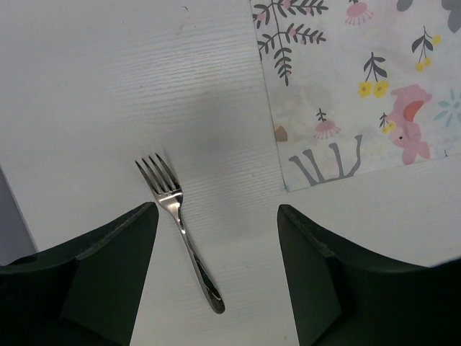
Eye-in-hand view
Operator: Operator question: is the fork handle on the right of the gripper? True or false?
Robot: False.
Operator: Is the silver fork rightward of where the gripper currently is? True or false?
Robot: False.
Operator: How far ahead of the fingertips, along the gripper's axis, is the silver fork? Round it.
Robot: 0.08 m.
